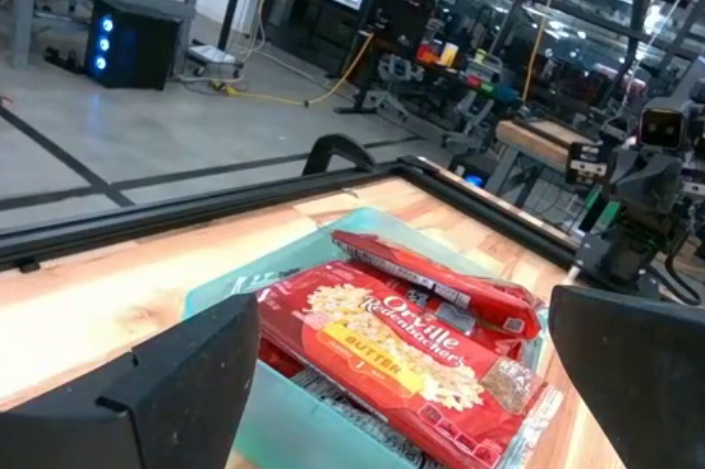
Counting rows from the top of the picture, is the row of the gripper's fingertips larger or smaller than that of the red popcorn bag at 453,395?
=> smaller
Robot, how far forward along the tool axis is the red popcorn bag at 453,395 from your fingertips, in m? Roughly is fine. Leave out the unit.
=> 0.11
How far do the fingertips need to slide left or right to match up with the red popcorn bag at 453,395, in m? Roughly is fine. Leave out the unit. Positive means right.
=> +0.04
